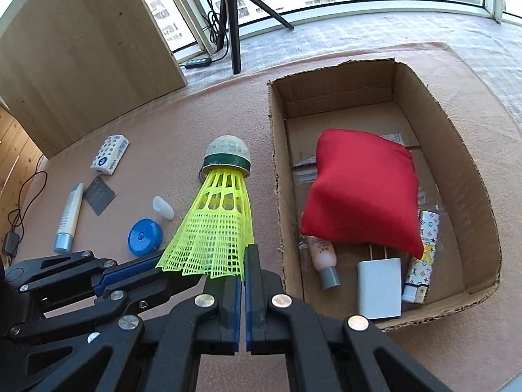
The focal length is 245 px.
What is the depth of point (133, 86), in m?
0.474
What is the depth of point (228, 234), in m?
0.113
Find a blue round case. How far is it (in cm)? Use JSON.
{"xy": [144, 237], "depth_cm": 28.1}
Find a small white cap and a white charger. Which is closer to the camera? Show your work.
Small white cap: pixel (163, 208), depth ≈ 28.8 cm
White charger: pixel (379, 287), depth ≈ 15.4 cm
Depths: 15.4 < 28.8
Answer: white charger
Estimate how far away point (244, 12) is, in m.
0.489
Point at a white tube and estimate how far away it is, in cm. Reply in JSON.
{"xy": [68, 217], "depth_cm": 35.7}
